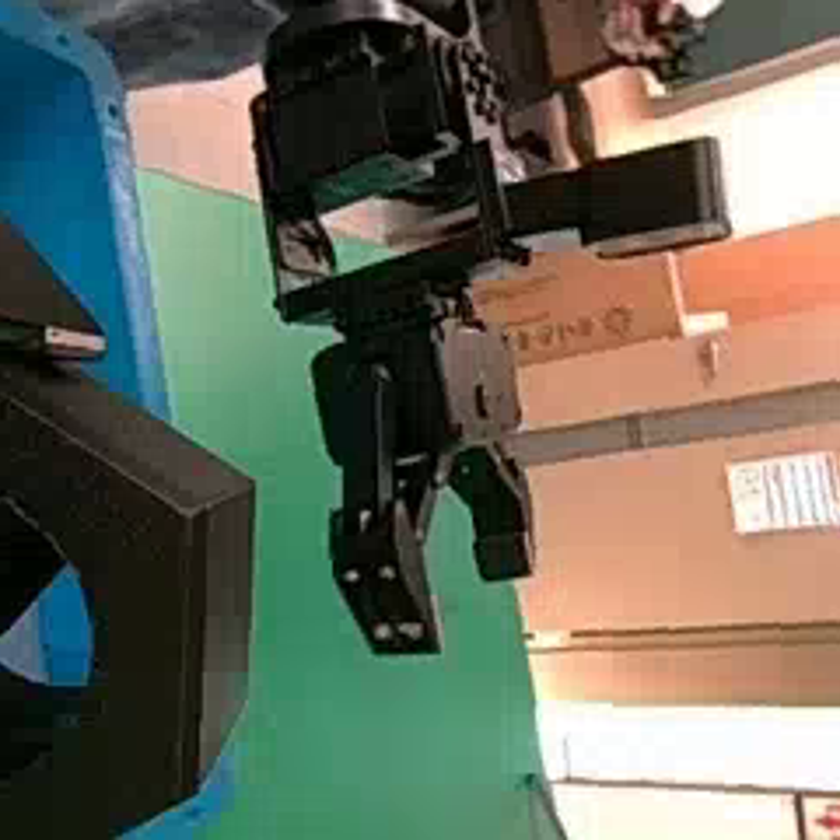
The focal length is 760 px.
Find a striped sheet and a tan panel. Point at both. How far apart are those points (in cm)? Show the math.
Striped sheet: at (785, 495), depth ≈ 215.6 cm
Tan panel: at (642, 526), depth ≈ 232.2 cm
Offset in the image plane ≈ 37.9 cm
Depth offset = 232.2 - 215.6 = 16.6 cm
Straight-line distance = √(offset in the image plane² + depth offset²) = √(37.9² + 16.6²) = 41.4 cm
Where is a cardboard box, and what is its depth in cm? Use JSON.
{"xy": [589, 309], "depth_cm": 243.4}
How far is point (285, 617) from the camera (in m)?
0.590
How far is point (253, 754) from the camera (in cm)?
53.7
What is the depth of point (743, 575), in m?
2.179
